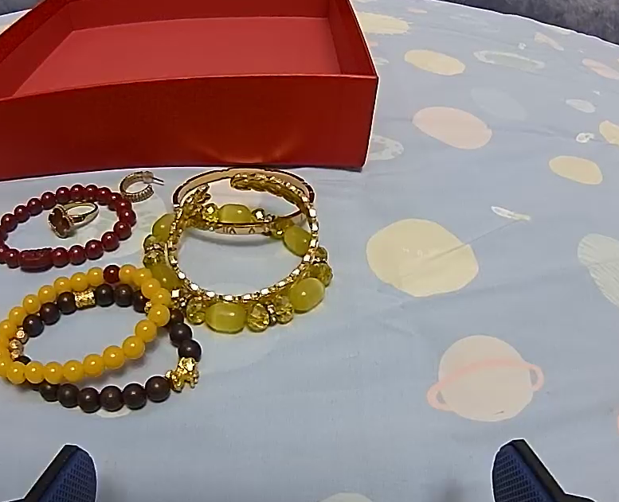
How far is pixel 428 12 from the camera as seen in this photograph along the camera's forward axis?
459 mm

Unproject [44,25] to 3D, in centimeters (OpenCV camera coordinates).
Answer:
(-21.2, -19.2, 33.3)

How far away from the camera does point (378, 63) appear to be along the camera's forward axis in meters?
0.341

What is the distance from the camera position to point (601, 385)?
15.9 cm

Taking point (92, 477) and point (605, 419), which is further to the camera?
point (605, 419)

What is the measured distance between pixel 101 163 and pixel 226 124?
67 millimetres

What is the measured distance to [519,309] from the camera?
7.20 inches

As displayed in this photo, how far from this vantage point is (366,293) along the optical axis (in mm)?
185

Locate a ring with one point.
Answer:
[72, 217]

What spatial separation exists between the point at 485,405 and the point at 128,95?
0.628 feet

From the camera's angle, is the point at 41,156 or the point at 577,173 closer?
the point at 41,156

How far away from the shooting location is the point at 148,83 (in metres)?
0.201

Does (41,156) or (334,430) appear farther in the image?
(41,156)

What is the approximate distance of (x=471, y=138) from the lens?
0.274 metres

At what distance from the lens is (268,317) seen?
0.170 metres

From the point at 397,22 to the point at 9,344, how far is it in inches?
16.12

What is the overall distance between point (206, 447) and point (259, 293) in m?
0.057

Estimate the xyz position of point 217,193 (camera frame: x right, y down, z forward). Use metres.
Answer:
(-0.042, -0.027, 0.224)
